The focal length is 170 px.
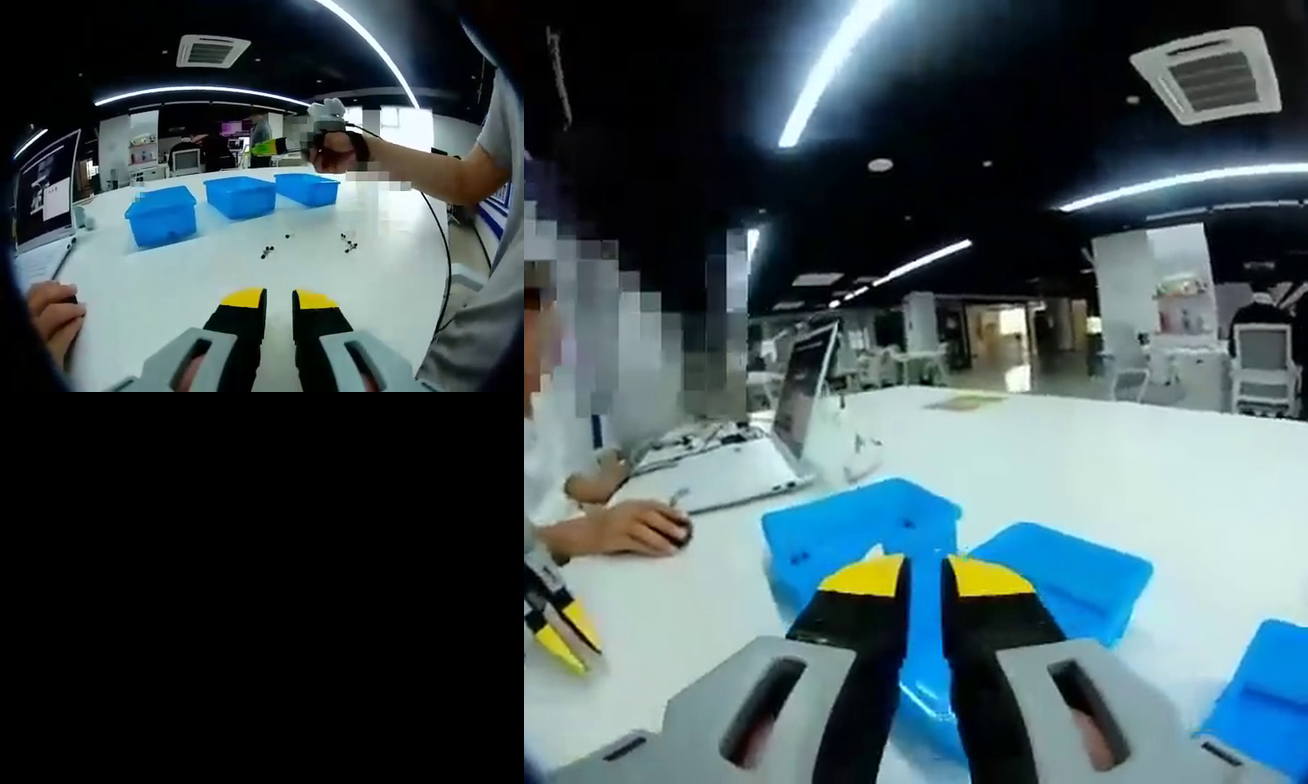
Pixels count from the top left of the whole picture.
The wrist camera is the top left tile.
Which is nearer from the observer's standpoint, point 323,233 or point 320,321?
point 320,321

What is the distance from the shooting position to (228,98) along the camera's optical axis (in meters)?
3.926

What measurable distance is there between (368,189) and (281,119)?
525.9cm

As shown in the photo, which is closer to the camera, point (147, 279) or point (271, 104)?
point (147, 279)

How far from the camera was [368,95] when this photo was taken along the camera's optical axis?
3020 millimetres

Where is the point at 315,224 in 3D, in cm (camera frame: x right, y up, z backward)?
(7.5, -2.2, -30.1)

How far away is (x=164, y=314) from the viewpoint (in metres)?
0.108

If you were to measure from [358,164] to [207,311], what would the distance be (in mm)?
315

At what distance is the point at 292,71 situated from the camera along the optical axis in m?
2.503

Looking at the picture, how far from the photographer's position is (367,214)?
35.0 centimetres

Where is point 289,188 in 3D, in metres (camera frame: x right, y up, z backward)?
(0.042, 0.063, -0.456)

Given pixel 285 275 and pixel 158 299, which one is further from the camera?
pixel 285 275

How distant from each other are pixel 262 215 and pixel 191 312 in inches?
9.57

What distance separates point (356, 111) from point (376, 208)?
196.39 inches

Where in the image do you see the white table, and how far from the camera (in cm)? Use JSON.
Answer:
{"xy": [392, 270], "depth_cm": 16.6}

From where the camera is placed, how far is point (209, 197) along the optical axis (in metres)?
0.398

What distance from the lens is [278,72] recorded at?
258.9 centimetres

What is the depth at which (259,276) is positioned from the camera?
0.562 feet
